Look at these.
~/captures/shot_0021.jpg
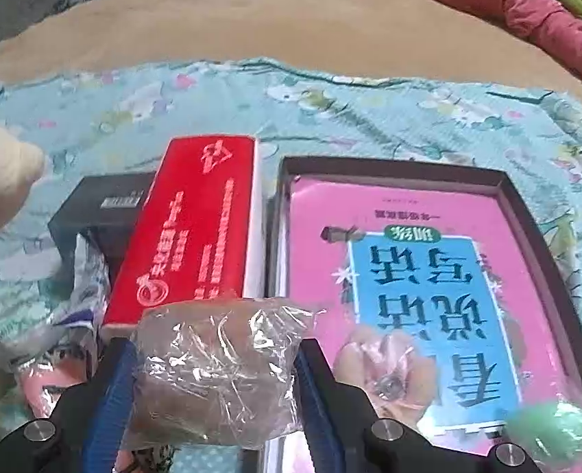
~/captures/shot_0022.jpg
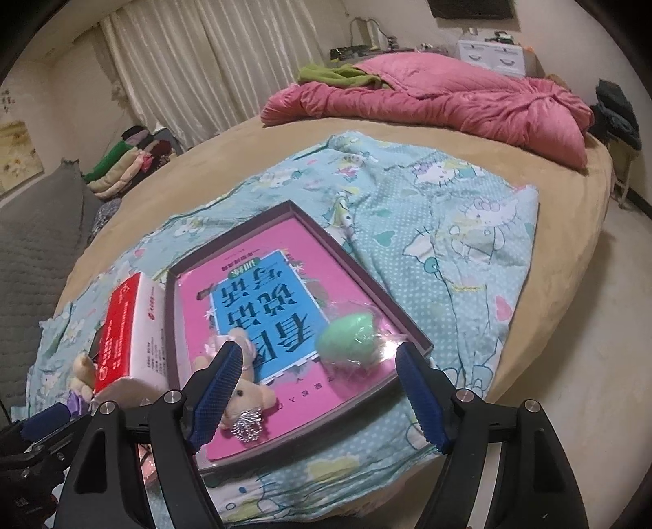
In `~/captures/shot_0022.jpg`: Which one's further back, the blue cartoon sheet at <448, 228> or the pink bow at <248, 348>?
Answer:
the blue cartoon sheet
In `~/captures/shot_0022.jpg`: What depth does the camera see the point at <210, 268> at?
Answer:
35.2 centimeters
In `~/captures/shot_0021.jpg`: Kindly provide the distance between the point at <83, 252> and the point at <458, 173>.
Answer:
33.3 centimeters
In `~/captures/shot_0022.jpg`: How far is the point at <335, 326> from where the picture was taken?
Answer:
19.3 centimeters
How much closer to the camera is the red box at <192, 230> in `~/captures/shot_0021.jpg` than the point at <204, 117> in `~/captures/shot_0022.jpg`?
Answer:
184.2 centimeters
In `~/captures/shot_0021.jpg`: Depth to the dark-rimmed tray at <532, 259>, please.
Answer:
32.5 centimeters
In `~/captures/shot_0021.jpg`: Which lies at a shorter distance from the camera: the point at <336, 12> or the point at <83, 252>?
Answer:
the point at <83, 252>
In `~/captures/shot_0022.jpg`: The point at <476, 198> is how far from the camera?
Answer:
29.0 centimeters
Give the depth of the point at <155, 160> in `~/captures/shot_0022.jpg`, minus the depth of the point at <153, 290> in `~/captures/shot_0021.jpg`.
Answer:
127.3 centimeters
